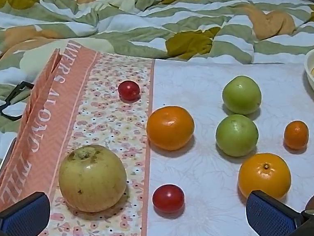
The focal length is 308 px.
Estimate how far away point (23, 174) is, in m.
0.351
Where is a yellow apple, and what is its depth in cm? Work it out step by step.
Pixel: (92, 178)
Edges: (81, 146), (103, 211)
Apparent size = sqrt((103 - 81)^2 + (211 - 146)^2) = 69 px
Actual size ≈ 7.1 cm
Distance = focal length * actual size / apparent size = 308 * 7.1 / 69 = 31.7 cm
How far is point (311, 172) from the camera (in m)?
0.347
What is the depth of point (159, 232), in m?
0.305
